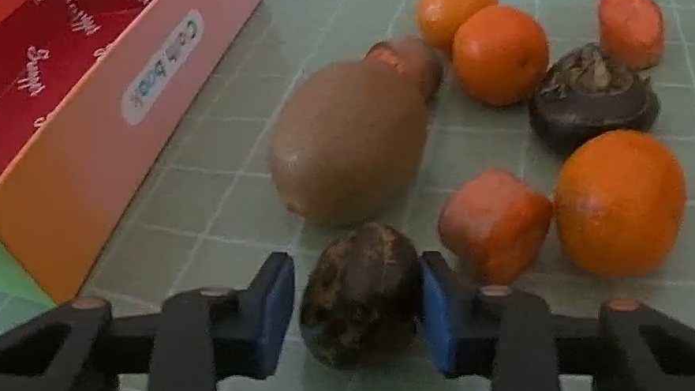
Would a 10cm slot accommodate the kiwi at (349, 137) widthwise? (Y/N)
Y
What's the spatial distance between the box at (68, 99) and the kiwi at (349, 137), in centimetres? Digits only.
10.1
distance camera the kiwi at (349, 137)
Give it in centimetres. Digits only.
18.0
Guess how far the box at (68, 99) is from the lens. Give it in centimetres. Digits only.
19.1
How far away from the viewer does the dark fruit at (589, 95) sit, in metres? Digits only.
0.187
